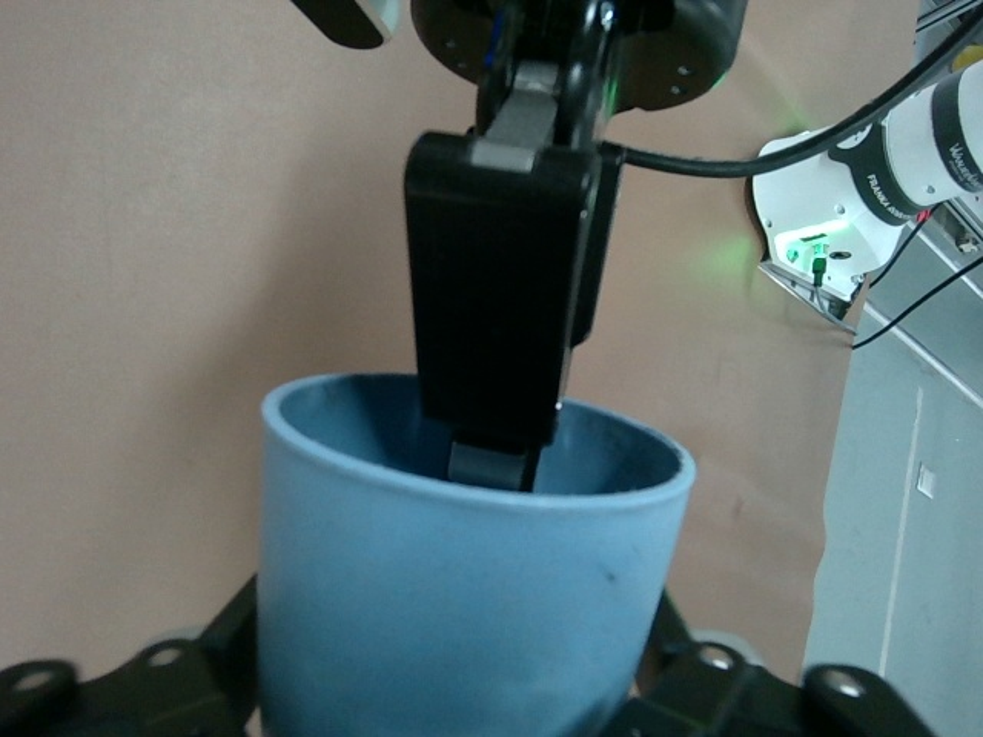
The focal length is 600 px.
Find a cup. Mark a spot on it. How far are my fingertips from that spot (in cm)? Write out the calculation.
Where the fingertips would meet: at (458, 600), depth ≈ 16.4 cm
Cup: at (435, 607), depth ≈ 9.0 cm
Forward = object depth - fingertip depth = 9.0 - 16.4 = -7.4 cm
Right of the fingertips ≈ 0.1 cm
Down from the fingertips ≈ -2.7 cm
Straight-line distance = √(forward² + right² + down²) = √((-7.4)² + 0.1² + (-2.7)²) = 7.9 cm
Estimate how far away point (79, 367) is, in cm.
35.7
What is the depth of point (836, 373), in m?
0.742
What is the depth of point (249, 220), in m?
0.412
